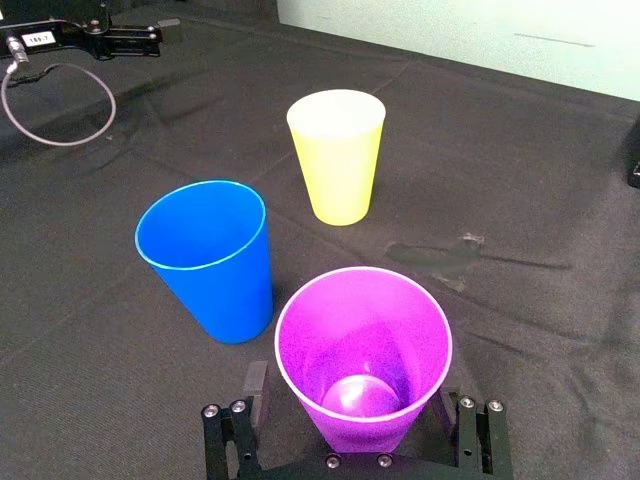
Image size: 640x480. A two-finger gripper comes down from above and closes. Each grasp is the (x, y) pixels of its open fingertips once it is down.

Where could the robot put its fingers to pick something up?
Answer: [[277, 153], [398, 146]]

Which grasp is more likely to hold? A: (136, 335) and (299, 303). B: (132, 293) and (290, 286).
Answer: B

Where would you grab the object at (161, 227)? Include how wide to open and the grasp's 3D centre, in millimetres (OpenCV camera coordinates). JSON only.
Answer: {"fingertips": [[136, 289], [289, 232]], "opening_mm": 85, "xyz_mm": [-57, 7, 211]}

